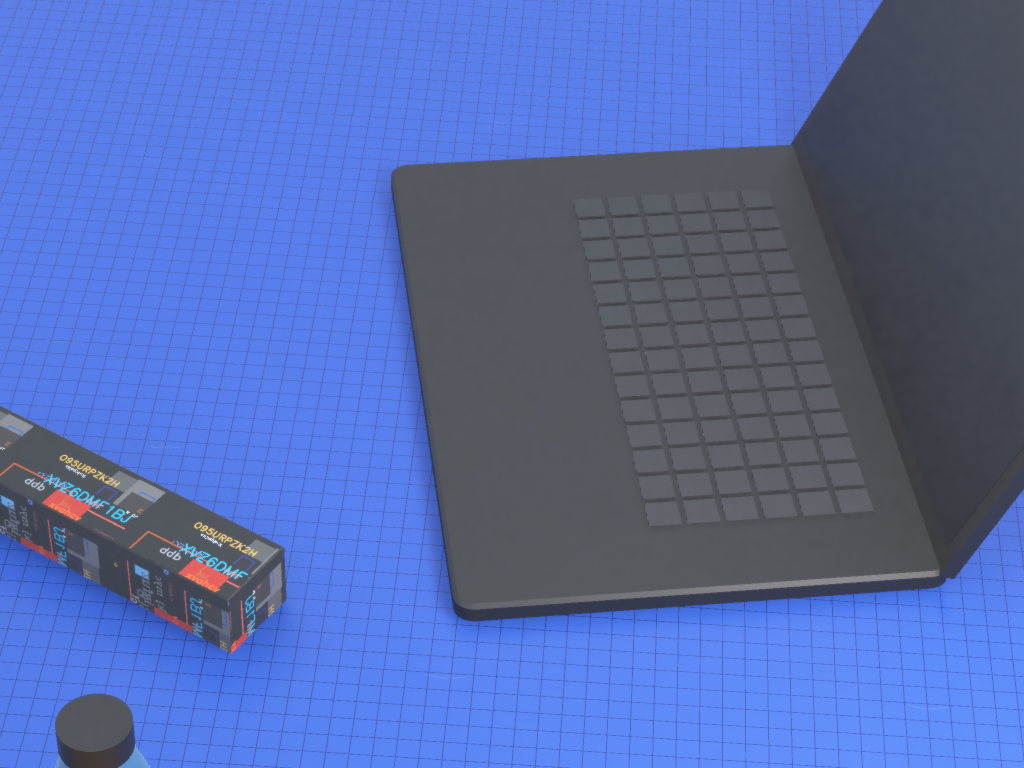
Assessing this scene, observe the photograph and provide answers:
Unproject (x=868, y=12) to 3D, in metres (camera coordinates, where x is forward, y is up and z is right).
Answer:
(1.628, 0.233, 0.224)

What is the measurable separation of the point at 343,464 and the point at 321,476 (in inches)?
0.55

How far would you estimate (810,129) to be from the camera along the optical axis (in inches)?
58.32

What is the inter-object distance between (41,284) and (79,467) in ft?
0.632

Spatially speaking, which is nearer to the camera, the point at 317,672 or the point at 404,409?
the point at 317,672

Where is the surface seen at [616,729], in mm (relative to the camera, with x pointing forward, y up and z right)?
(1174, -156, 47)

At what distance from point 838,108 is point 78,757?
2.134ft

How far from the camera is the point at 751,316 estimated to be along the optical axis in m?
1.378

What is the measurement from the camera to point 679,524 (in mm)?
1257

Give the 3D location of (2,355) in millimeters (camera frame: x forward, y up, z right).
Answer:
(1359, 15, -267)

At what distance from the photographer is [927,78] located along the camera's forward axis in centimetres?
137.3

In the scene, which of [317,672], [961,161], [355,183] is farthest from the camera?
[355,183]

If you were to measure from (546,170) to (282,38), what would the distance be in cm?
21.7

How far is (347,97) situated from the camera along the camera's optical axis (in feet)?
5.065

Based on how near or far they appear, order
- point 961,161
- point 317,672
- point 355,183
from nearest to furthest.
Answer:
point 317,672
point 961,161
point 355,183

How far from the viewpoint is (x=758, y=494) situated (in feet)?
4.185

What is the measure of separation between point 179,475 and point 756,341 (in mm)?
310

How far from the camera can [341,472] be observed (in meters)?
1.297

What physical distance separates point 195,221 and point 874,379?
38.9 cm

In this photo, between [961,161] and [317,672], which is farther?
[961,161]

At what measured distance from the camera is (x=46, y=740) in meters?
1.160

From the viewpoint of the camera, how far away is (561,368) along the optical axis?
1.343 metres

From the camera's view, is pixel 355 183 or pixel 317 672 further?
pixel 355 183
